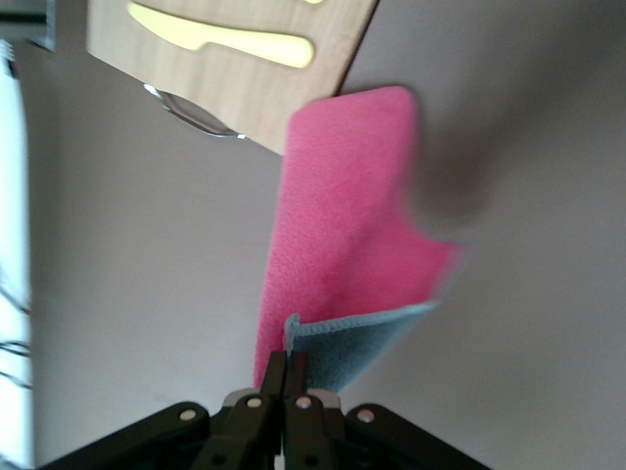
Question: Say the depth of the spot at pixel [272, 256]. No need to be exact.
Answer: 20 cm

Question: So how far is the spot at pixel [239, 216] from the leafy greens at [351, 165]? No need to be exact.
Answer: No leafy greens in view, so I can't say.

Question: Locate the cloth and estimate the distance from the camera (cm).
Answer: [342, 216], 24 cm

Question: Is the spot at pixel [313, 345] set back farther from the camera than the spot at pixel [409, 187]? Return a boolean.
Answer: false

